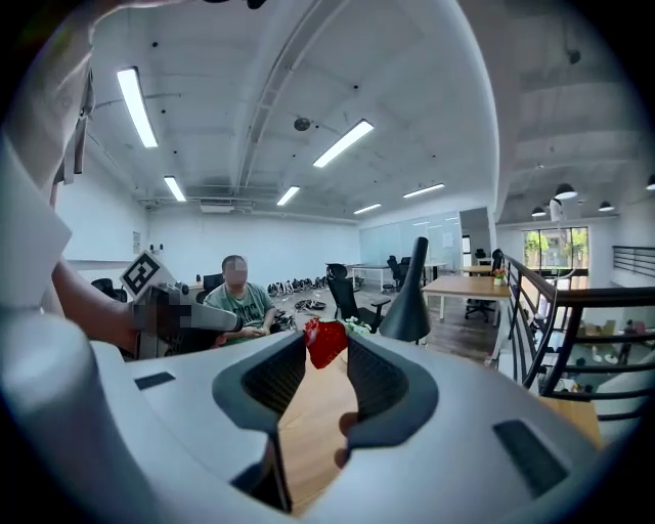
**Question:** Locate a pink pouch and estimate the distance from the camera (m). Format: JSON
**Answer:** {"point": null, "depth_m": null}

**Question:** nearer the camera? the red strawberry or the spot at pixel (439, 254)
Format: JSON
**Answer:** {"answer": "red strawberry"}

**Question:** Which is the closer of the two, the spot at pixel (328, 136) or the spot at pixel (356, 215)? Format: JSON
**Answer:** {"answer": "spot at pixel (328, 136)"}

